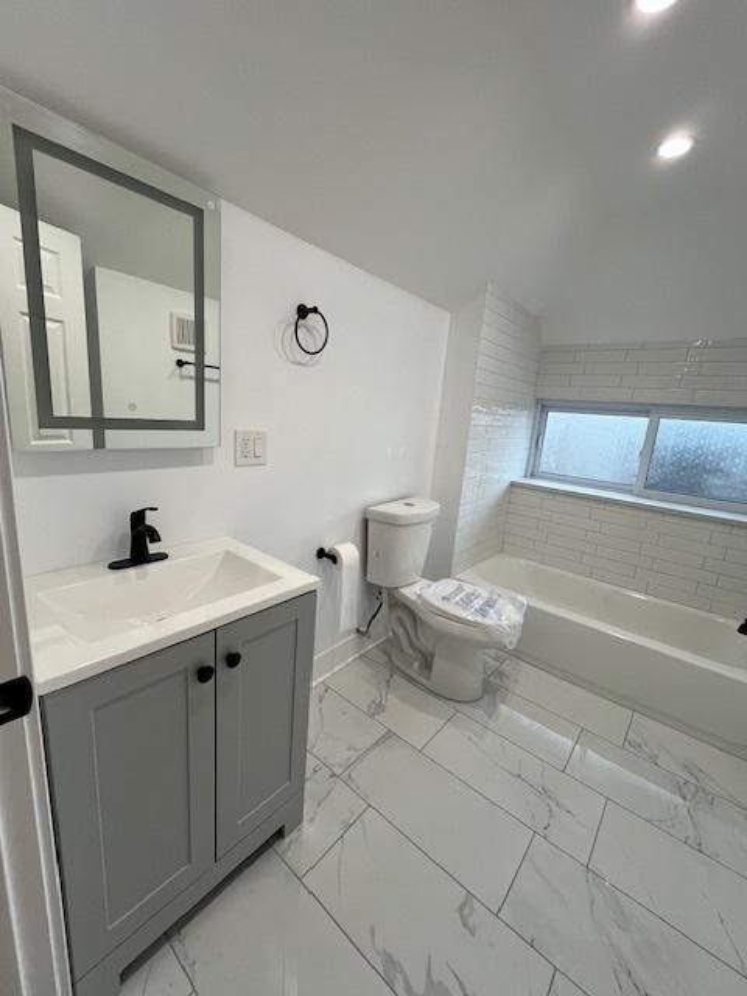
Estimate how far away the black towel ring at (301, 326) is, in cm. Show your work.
Edges: (311, 305), (311, 358)
Actual span: about 19.8 cm
Span in pixels = 358 - 305 = 53 px
Focal length: about 410 px
Depth = focal length * actual span / span in pixels = 410 * 19.8 / 53 = 153.2 cm
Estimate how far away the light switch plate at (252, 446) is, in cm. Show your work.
Edges: (250, 429), (250, 467)
Actual span: about 13.7 cm
Span in pixels = 467 - 429 = 38 px
Depth = focal length * actual span / span in pixels = 410 * 13.7 / 38 = 147.8 cm
